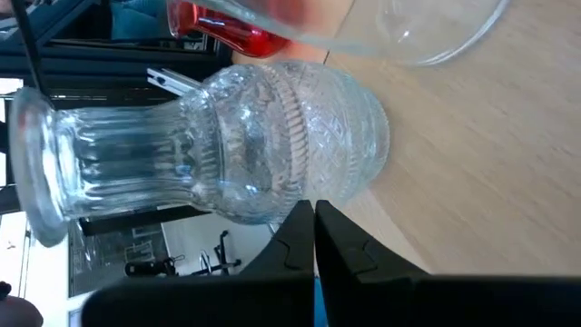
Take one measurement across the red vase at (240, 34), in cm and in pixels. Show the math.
Actual size ≈ 10.6 cm
Edge pixels: (168, 15), (284, 46)
Size in the image = √((284 − 168)² + (46 − 15)²) = 120 px
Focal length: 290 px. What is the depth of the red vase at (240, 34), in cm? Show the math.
Depth = focal length × actual size / size in the image = 290 × 10.6 / 120 = 25.6 cm
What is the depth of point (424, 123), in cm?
11.9
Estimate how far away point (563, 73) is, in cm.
8.0
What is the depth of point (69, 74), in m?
0.330
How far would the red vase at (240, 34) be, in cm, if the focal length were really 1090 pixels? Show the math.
Depth = focal length × actual size / size in the image = 1090 × 10.6 / 120 = 96.3 cm
